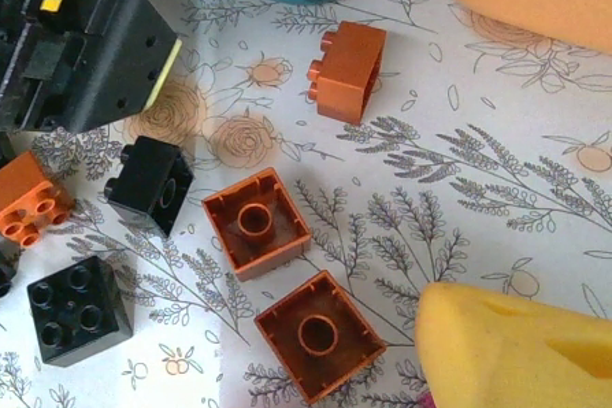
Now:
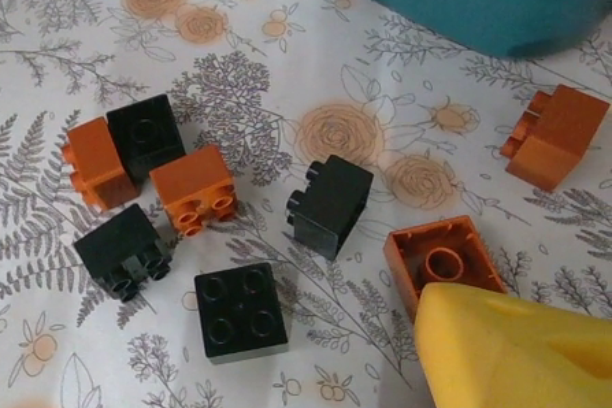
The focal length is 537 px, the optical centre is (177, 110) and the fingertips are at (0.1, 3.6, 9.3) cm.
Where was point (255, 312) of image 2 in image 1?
[82, 309]
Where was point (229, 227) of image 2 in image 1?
[68, 228]
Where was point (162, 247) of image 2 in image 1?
out of view
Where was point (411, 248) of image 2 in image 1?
[231, 210]
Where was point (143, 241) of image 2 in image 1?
out of view
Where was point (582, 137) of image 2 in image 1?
[364, 68]
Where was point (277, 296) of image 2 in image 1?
[114, 285]
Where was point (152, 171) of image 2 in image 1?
out of view
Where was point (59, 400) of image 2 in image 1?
out of view
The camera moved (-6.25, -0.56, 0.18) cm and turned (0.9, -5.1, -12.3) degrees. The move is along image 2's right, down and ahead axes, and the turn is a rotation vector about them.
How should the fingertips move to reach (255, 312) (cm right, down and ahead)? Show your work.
In image 1: (82, 309)
Lens distortion: small
Corrected for the turn = (82, 309) rotated by (-0.9, 5.1, 12.3) degrees = (89, 296)
Shift in x = 89 - 255 = -166 px
Pixels from centre = 89 - 177 = -88 px
Depth = (focal length · move right - pixels from centre · move ahead) / shift = (537 · (-6.25) - (-88) · 0.18) / (-166) = (-3356.25 - (-15.84)) / (-166) = -3340.41 / (-166) = 20.1 cm
Right of the camera = (x - centre x) · depth / focal length = (255 - 177) · 20.1 / 537 = 2.9 cm
Down from the camera = (y - centre y) · depth / focal length = (312 - 110) · 20.1 / 537 = 7.6 cm
From the fingertips = (right, down, depth) - fingertips = (2.9, 7.6, 20.1) - (0.1, 3.6, 9.3) = (2.8, 4.0, 10.8) cm
Would the fingertips close on that exact spot? no
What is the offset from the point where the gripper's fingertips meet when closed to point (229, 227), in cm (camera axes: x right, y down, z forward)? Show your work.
In image 1: (68, 228)
Lens distortion: small
Corrected for the turn = (68, 228) rotated by (-0.9, 5.1, 12.3) degrees = (93, 214)
Shift in x = 93 - 229 = -136 px
Pixels from centre = 93 - 177 = -84 px
Depth = (focal length · move right - pixels from centre · move ahead) / shift = (537 · (-6.25) - (-84) · 0.18) / (-136) = (-3356.25 - (-15.12)) / (-136) = -3341.13 / (-136) = 24.6 cm
Right of the camera = (x - centre x) · depth / focal length = (229 - 177) · 24.6 / 537 = 2.4 cm
Down from the camera = (y - centre y) · depth / focal length = (227 - 110) · 24.6 / 537 = 5.4 cm
From the fingertips = (right, down, depth) - fingertips = (2.4, 5.4, 24.6) - (0.1, 3.6, 9.3) = (2.3, 1.8, 15.3) cm
Would the fingertips close on that exact spot? no
